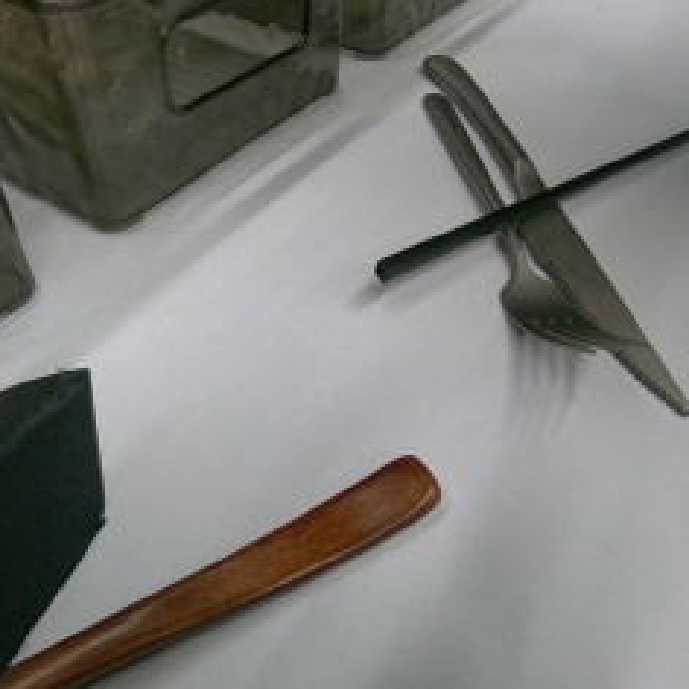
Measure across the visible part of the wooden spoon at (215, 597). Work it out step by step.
Real size ≈ 1.2 cm
Endpoints: (201, 570), (226, 616)
Size in pixels = √((226 - 201)² + (616 - 570)²) = 52 px
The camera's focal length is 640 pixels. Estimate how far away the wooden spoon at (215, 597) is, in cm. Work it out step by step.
Distance from the camera = focal length · real size / size in pixels = 640 · 1.2 / 52 = 14.8 cm
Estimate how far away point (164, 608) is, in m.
0.139
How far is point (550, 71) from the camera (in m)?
0.338
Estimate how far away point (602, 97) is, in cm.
32.2
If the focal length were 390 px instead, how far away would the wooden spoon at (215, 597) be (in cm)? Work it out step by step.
Distance from the camera = focal length · real size / size in pixels = 390 · 1.2 / 52 = 9.0 cm
